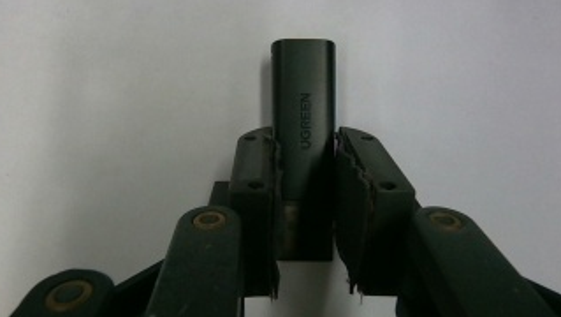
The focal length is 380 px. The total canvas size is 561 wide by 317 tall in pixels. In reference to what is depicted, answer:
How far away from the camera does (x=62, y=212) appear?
0.377 feet

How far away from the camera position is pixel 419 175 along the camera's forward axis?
4.63 inches

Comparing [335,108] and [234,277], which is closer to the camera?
[234,277]

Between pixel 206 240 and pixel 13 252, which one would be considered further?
pixel 13 252

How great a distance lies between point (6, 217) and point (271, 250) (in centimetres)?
8.9

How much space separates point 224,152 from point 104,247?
46mm

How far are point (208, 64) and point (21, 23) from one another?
0.207ft

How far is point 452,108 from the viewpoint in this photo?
0.393ft

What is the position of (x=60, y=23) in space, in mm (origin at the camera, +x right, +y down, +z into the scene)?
(-72, -44, 120)

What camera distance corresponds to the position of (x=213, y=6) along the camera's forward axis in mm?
122

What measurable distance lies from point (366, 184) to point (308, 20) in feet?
0.220

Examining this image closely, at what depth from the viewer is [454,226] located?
0.070m

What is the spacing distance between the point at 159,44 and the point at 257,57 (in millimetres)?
32

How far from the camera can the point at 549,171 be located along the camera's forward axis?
0.389ft

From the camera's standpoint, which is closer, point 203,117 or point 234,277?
point 234,277

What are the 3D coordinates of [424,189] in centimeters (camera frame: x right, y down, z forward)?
(4.4, 0.9, 11.7)

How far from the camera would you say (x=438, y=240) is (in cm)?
6.6

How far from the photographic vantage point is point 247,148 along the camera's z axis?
0.091 m

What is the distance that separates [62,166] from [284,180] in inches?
2.81

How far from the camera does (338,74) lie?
0.394 feet

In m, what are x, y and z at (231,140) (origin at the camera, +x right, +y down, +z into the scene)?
(-0.015, -0.006, 0.118)
